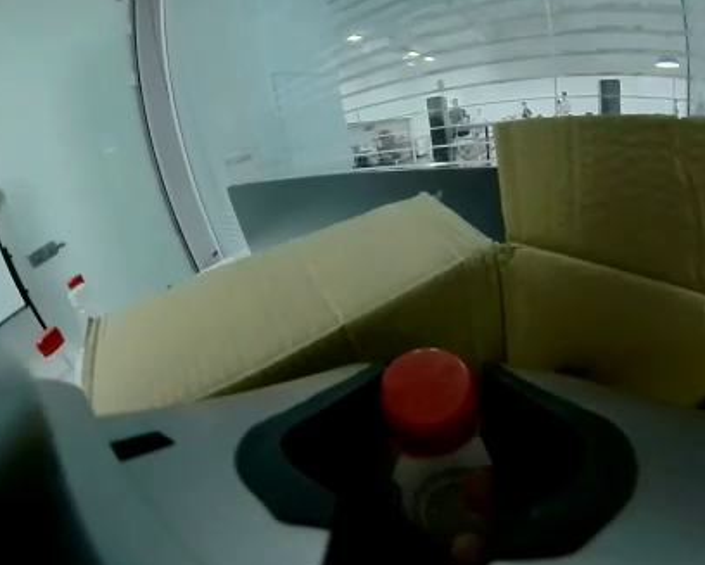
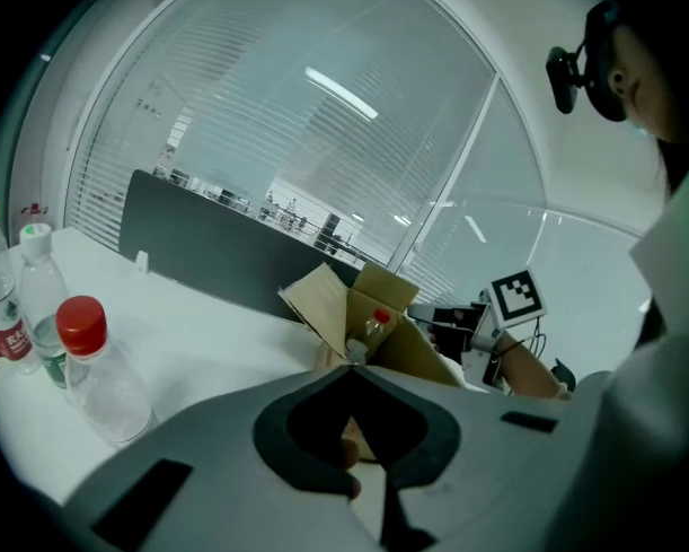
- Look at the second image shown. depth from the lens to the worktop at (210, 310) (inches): 15
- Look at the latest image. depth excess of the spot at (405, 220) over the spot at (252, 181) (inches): 7
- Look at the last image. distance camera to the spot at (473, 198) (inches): 24
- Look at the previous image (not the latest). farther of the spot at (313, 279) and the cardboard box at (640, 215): spot at (313, 279)
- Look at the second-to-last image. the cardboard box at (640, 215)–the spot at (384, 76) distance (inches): 14
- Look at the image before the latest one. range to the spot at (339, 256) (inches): 7
